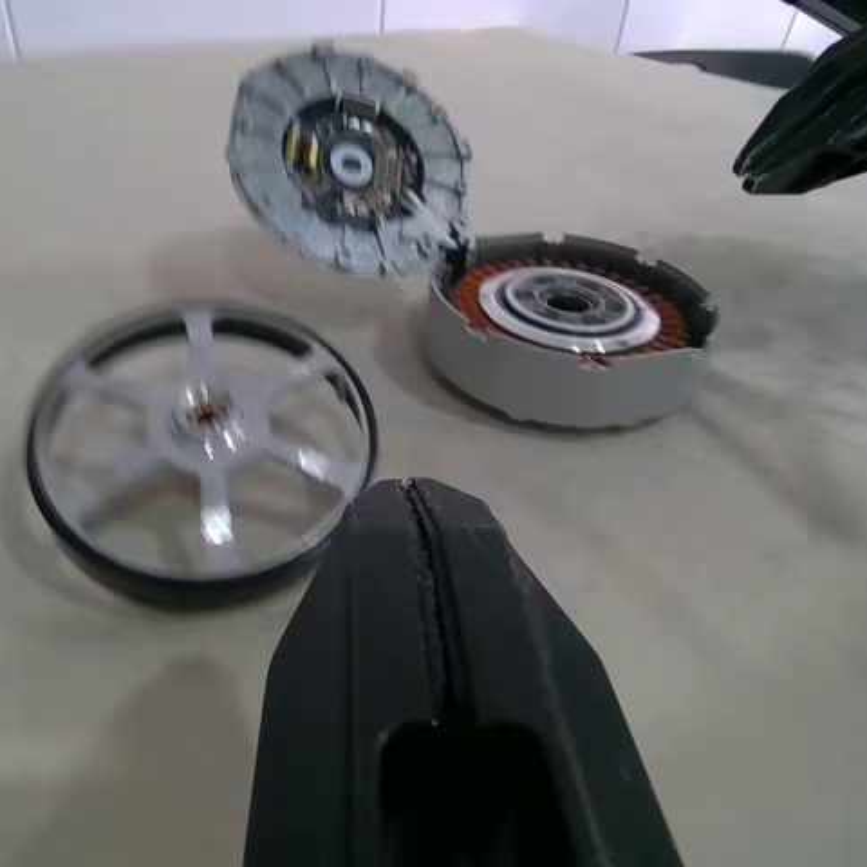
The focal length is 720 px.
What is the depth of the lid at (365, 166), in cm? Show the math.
Physical size ≈ 7.5 cm
Edges: (229, 132), (464, 191)
Size in the image = √((464 - 229)² + (191 - 132)²) = 242 px
Depth = focal length × physical size / size in the image = 720 × 7.5 / 242 = 22.3 cm
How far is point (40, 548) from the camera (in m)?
0.16
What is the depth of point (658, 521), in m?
0.17
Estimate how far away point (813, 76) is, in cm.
18.4
